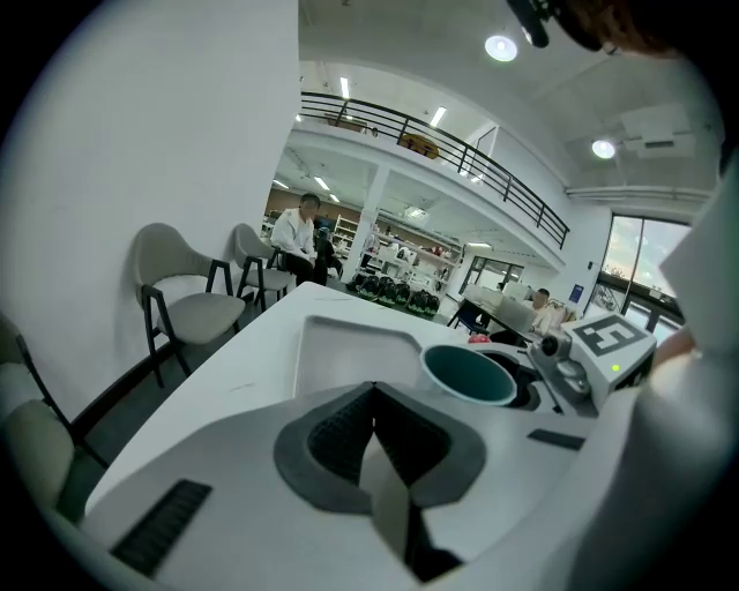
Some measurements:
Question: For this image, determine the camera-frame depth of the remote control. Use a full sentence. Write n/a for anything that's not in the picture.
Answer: n/a

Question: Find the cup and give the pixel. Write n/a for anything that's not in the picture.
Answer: (x=470, y=374)

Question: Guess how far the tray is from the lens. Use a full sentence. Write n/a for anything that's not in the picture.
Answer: The range from the camera to the tray is 0.31 meters.

